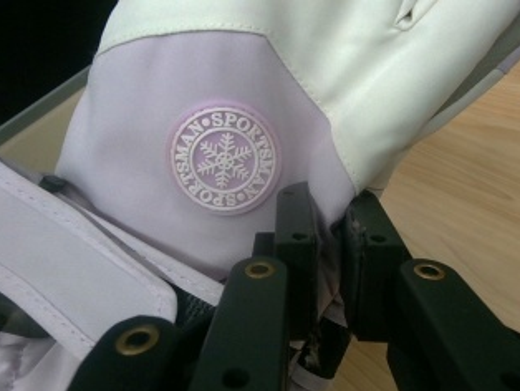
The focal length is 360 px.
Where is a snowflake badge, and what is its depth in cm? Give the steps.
Position in the image: (222, 156)
Endpoints: (171, 159), (277, 159)
Span in pixels = 277 - 171 = 106 px
Actual span ≈ 2.7 cm
Distance = focal length · actual span / span in pixels = 360 · 2.7 / 106 = 9.2 cm
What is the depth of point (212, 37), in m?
0.09
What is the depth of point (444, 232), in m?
0.26
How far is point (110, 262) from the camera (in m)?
0.09
